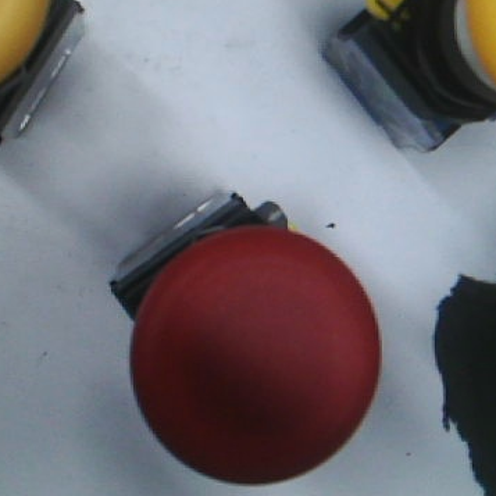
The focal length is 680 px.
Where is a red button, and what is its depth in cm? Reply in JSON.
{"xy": [256, 352], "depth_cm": 10.0}
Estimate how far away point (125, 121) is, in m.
0.172
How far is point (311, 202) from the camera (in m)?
0.178
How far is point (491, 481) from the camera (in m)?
0.093
